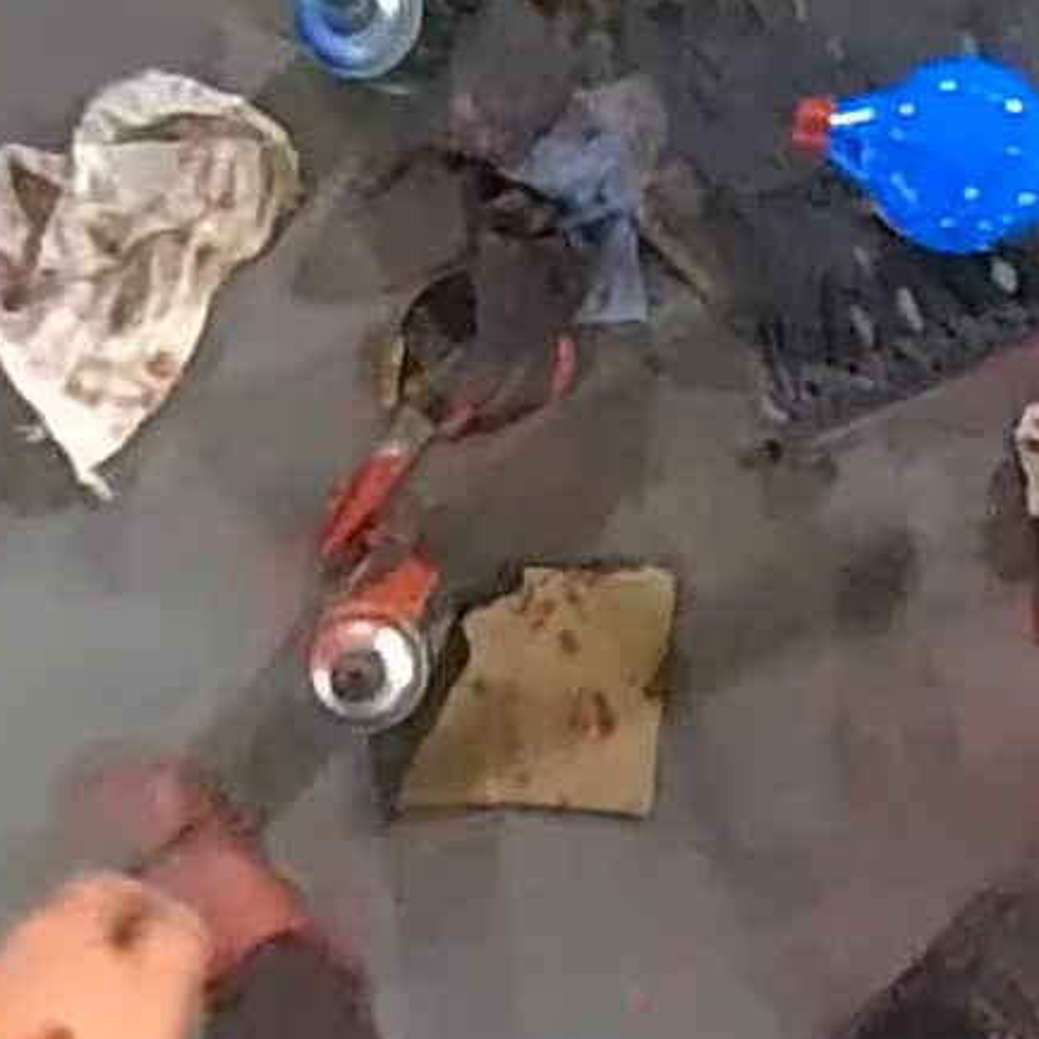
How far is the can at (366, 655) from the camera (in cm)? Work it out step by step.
Opposite edges: (372, 565), (372, 737)
Real span ≈ 9.5 cm
Span in the image = 737 - 565 = 172 px
Focal length ≈ 1790 px
Distance = focal length * real span / span in the image = 1790 * 9.5 / 172 = 98.9 cm
